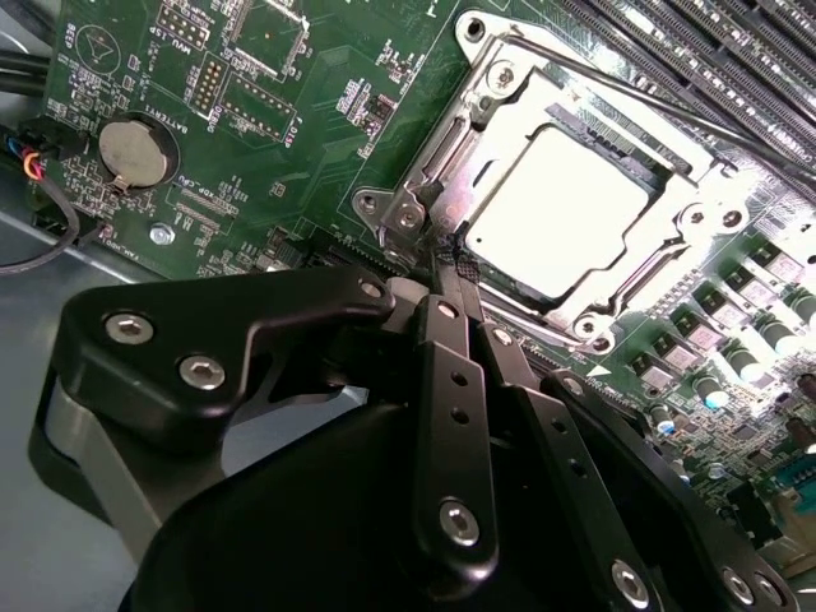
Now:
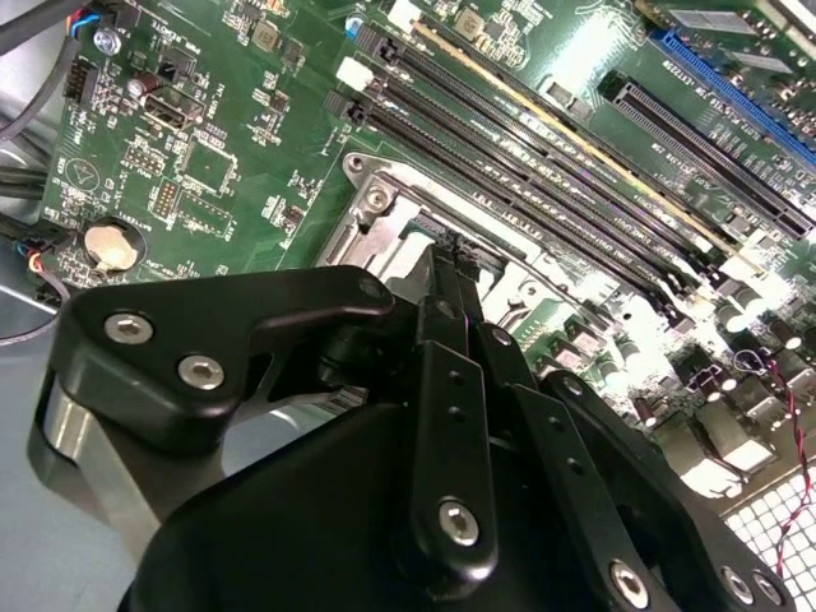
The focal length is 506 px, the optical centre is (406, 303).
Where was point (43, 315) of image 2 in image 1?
[43, 245]
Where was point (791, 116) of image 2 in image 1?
out of view
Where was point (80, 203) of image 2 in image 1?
[95, 92]
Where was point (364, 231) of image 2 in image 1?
[478, 128]
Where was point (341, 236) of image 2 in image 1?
[446, 134]
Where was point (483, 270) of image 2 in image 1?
[635, 187]
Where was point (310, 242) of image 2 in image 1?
[398, 150]
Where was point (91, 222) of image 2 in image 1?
[108, 119]
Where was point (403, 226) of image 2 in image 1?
[533, 120]
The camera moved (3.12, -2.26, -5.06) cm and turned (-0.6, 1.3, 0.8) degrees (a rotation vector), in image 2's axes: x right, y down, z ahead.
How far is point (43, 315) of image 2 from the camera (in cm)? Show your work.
Match in image 1: (43, 245)
Lens distortion: small
With the camera's turn undone = (43, 245) rotated by (0.6, -1.3, -0.8) degrees = (24, 244)
Shift in y = 244 - 315 = -71 px
Pixels from centre = 244 - 303 = -59 px
Depth = (focal length * move down - pixels from centre * move ahead) / shift = (506 * (-2.26) - (-59) * (-5.06)) / (-71) = (-1143.56 - 298.54) / (-71) = -1442.1 / (-71) = 20.3 cm
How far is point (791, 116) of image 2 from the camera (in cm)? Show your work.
Match in image 1: out of view, so can't triangulate
Estimated depth ≈ 13.3 cm
